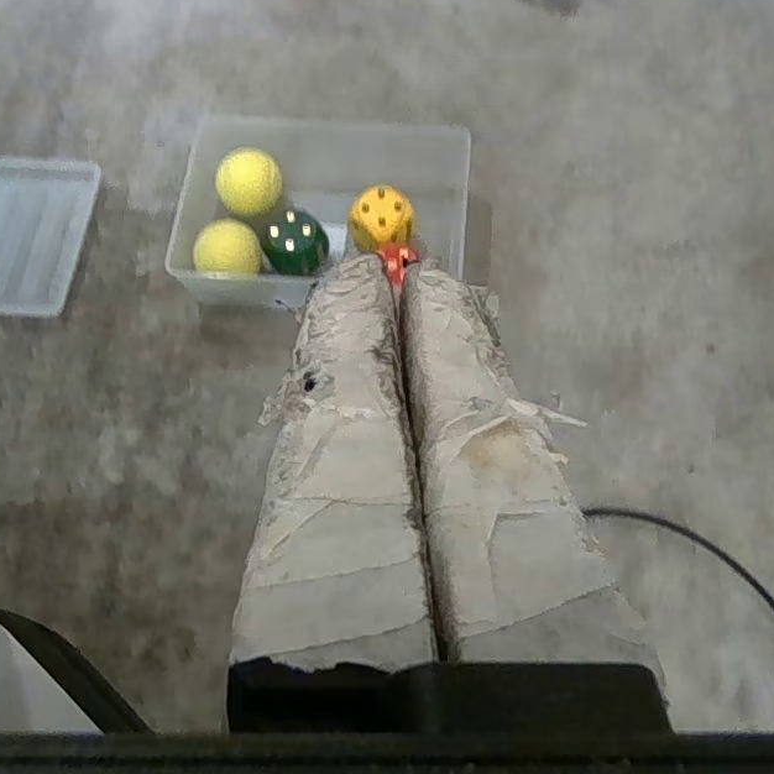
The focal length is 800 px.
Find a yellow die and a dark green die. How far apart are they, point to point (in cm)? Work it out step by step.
Yellow die: pixel (380, 213), depth ≈ 73.6 cm
Dark green die: pixel (292, 238), depth ≈ 73.2 cm
Difference in the image plane ≈ 8.4 cm
Depth difference = 73.6 - 73.2 = 0.4 cm
Total distance = sqrt(difference in the image plane^2 + depth difference^2) = sqrt(8.4^2 + 0.4^2) = 8.4 cm
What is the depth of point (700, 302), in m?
0.735
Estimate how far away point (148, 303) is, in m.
0.779
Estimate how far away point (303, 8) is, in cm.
92.7
